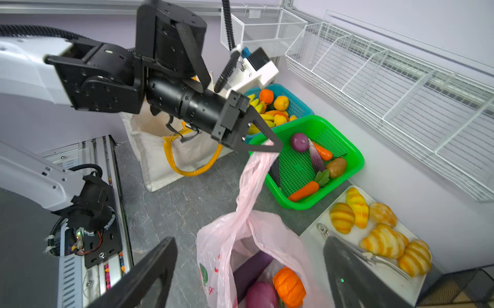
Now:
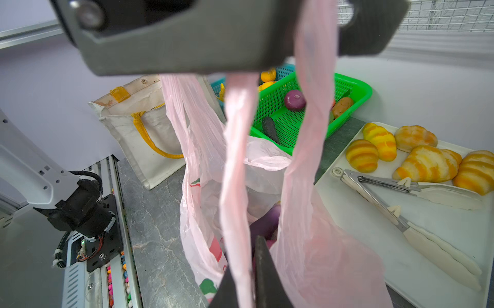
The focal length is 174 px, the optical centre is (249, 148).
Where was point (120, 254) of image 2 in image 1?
[118, 255]
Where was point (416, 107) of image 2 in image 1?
[390, 189]
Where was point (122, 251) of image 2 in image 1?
[120, 252]
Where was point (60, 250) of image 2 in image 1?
[53, 236]
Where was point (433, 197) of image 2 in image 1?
[382, 270]
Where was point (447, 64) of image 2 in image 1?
[423, 172]
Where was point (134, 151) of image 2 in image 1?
[150, 160]
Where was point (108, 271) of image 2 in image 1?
[106, 270]
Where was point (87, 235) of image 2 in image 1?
[85, 228]
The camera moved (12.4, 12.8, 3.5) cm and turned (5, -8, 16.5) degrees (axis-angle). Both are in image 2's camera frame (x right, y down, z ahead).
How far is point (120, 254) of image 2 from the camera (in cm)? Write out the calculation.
In image 1: (118, 255)
Lens distortion: small, but non-square pixels can throw off triangulation
Depth by eye ≈ 40.0 cm
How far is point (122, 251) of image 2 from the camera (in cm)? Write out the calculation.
In image 1: (120, 252)
Lens distortion: small, but non-square pixels can throw off triangulation
Depth by eye ≈ 40.4 cm
